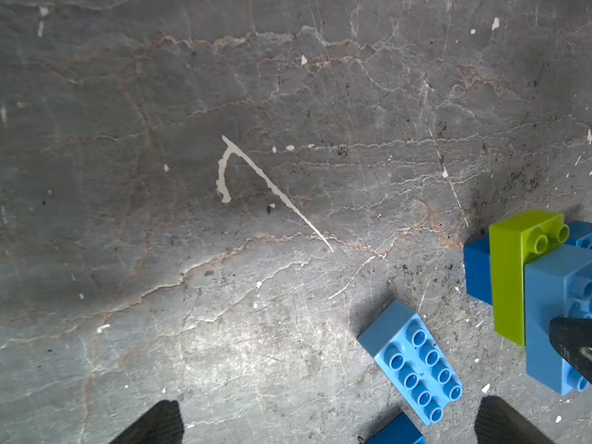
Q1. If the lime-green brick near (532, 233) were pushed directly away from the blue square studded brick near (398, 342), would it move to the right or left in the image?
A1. right

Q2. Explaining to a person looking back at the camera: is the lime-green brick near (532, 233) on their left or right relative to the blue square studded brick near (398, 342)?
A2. left

